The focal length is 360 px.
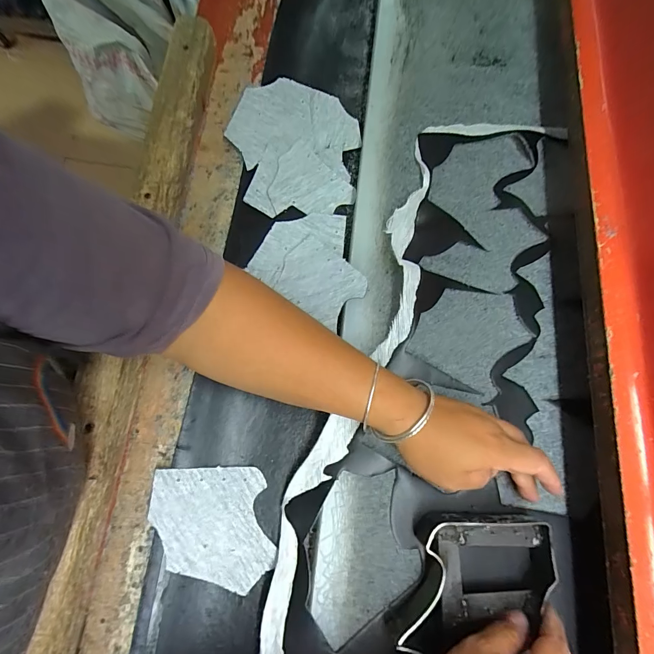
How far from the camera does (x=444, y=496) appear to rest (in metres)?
0.332

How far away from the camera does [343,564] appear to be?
12.25 inches

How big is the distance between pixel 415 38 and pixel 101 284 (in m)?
0.498

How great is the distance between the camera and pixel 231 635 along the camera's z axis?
12.59 inches

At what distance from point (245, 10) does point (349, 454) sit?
55.2cm

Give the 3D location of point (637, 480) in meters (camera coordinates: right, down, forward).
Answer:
(0.243, 0.120, 0.279)

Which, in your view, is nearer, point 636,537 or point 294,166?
point 636,537

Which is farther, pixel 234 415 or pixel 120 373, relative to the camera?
pixel 234 415

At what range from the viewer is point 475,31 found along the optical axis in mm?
469

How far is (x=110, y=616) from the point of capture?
0.303 metres

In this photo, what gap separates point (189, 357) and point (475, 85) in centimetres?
47.0

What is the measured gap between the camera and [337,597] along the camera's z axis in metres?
0.304

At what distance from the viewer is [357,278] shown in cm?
37.4

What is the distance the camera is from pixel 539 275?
394 millimetres

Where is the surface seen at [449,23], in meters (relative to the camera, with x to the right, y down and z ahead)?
(0.160, -0.396, 0.467)

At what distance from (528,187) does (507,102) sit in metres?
0.118

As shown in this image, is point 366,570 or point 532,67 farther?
point 532,67

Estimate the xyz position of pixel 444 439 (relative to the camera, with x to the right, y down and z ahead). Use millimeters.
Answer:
(93, 90, 284)

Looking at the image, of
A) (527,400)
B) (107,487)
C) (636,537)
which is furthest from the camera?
(527,400)

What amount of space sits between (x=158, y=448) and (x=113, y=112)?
136.2 cm

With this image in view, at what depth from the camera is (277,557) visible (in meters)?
0.327

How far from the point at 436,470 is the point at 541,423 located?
5.62 inches

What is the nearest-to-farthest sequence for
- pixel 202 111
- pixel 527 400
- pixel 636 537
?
1. pixel 636 537
2. pixel 527 400
3. pixel 202 111
